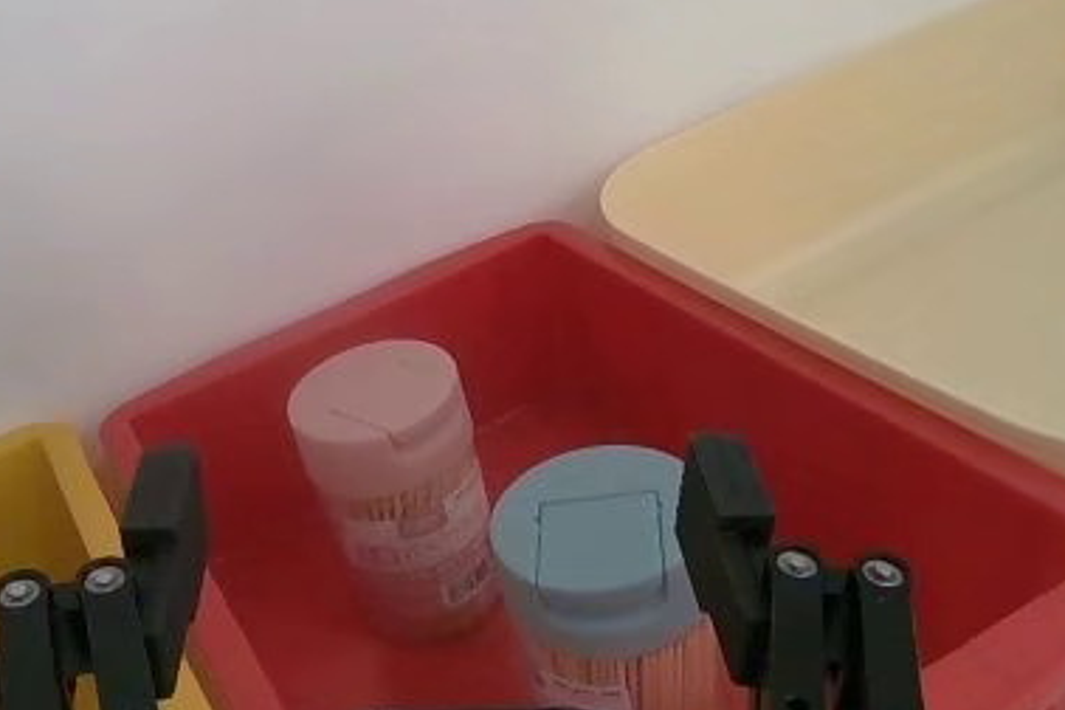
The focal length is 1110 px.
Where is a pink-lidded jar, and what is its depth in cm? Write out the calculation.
Location: (378, 469)
Edge pixels: (359, 348), (441, 633)
Size in the image = sqrt((441 - 359)^2 + (633 - 348)^2) = 297 px
Real size ≈ 8.9 cm
Depth = focal length * real size / size in the image = 1110 * 8.9 / 297 = 33.3 cm
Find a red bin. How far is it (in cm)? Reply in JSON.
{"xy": [1046, 547], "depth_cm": 24.7}
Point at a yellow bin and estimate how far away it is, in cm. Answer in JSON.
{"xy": [35, 480], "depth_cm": 36.4}
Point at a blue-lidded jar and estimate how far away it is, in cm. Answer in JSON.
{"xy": [601, 564], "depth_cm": 23.6}
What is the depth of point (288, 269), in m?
0.390
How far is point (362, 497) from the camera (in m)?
0.311
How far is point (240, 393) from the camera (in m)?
0.375
